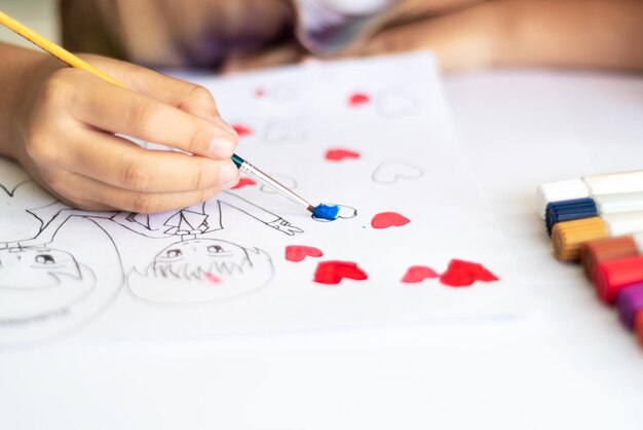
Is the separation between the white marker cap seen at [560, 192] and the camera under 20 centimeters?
no
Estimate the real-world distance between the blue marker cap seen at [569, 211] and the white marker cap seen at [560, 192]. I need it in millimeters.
That's roughly 12 millimeters.
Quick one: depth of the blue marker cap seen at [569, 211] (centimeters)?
40.0 centimeters, roughly.
